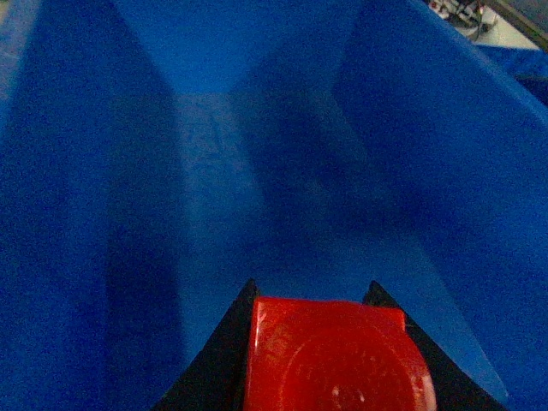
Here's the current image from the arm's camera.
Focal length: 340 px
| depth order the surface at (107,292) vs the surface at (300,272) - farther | The surface at (300,272) |
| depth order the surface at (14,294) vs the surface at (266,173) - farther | The surface at (266,173) |
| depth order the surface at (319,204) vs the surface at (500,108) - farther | The surface at (319,204) |
